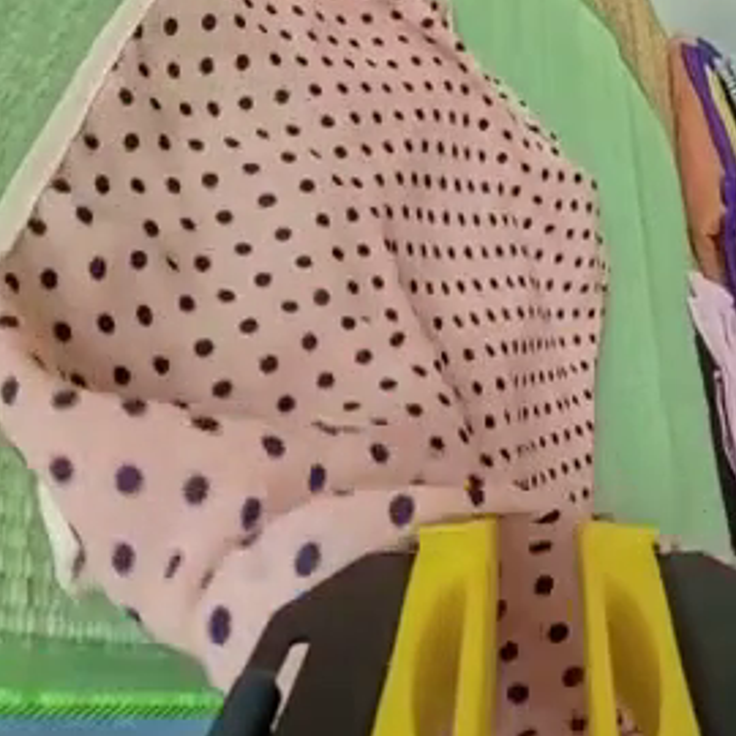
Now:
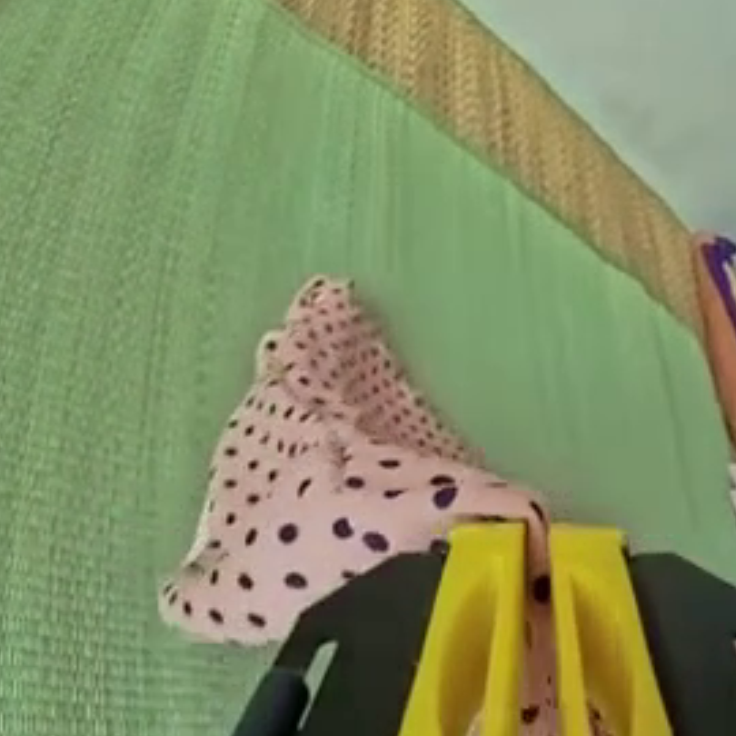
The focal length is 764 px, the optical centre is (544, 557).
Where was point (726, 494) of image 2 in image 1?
[685, 300]
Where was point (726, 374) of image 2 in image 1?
[695, 175]
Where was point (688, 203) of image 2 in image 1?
out of view
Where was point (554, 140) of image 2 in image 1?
out of view
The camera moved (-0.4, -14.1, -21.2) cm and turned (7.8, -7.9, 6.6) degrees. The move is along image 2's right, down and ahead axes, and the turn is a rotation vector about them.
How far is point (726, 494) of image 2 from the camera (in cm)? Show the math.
Same point in image 1: (685, 300)
Lens distortion: too large to triangulate
Depth ≈ 121.6 cm
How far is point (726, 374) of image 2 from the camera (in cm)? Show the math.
Same point in image 1: (695, 175)
Lens distortion: too large to triangulate
Depth ≈ 132.1 cm
